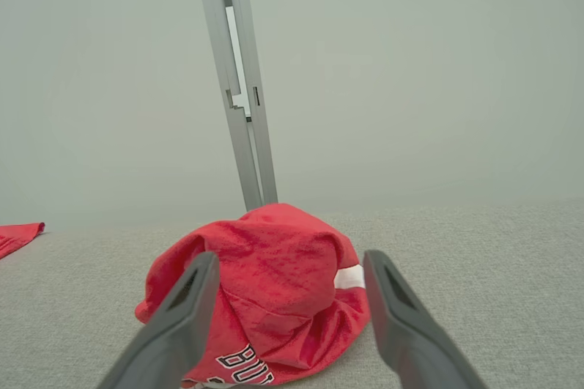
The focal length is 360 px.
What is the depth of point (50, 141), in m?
0.806
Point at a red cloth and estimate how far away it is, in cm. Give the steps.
Location: (289, 321)
Opposite edges: (225, 221), (278, 383)
Size in pixels = sqrt((278 - 225)^2 + (383 - 221)^2) = 170 px
Physical size: about 11.3 cm
Distance from the camera = focal length * physical size / size in pixels = 360 * 11.3 / 170 = 23.9 cm
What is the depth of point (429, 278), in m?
0.322
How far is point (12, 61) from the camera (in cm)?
73.0
